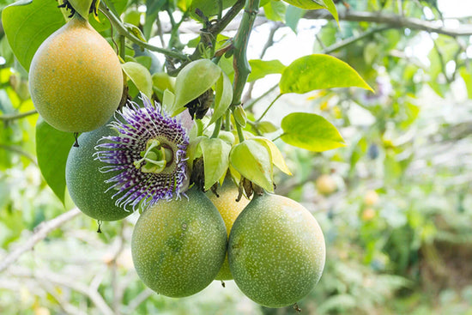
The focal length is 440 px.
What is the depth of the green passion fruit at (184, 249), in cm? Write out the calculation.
Endpoints: (188, 189), (188, 296)
Real size ≈ 9.6 cm
Apparent size = 296 - 189 = 107 px
Distance = focal length · real size / apparent size = 440 · 9.6 / 107 = 39.5 cm
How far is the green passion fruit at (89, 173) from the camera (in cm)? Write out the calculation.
Endpoints: (85, 132), (104, 221)
Real size ≈ 9.0 cm
Apparent size = √((104 - 85)² + (221 - 132)²) = 91 px
Distance = focal length · real size / apparent size = 440 · 9.0 / 91 = 43.5 cm
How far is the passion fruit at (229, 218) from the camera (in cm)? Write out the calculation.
Endpoints: (223, 182), (232, 279)
Real size ≈ 10.3 cm
Apparent size = √((232 - 223)² + (279 - 182)²) = 97 px
Distance = focal length · real size / apparent size = 440 · 10.3 / 97 = 46.7 cm
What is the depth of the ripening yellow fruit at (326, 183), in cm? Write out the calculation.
Endpoints: (315, 185), (337, 185)
Real size ≈ 12.0 cm
Apparent size = 337 - 315 = 22 px
Distance = focal length · real size / apparent size = 440 · 12.0 / 22 = 240.0 cm
